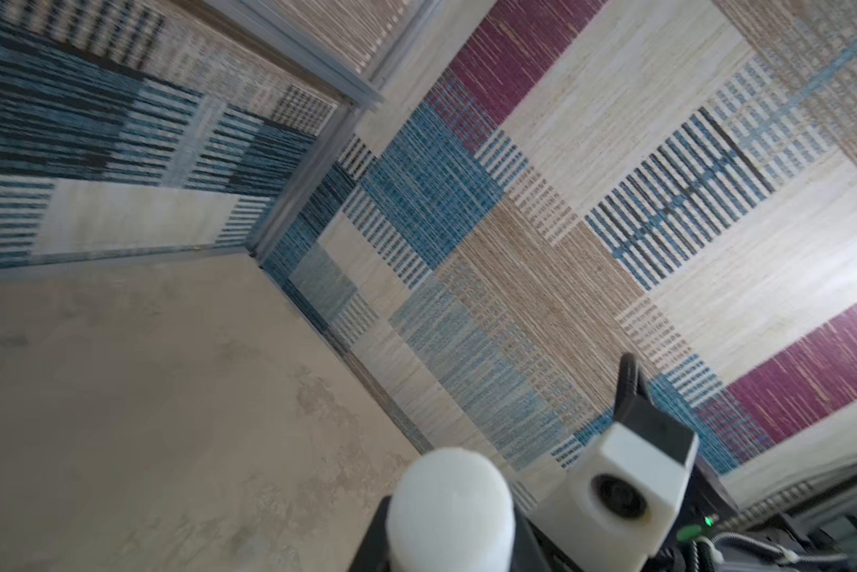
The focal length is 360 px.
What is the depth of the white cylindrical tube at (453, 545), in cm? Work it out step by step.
Physical span ≈ 2.2 cm
Edges: (389, 545), (512, 545)
Span in pixels = 512 − 389 = 123 px
Depth = focal length × physical span / span in pixels = 360 × 2.2 / 123 = 6.4 cm
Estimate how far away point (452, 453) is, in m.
0.07
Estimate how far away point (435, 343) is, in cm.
73.1
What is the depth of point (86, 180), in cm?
42.4
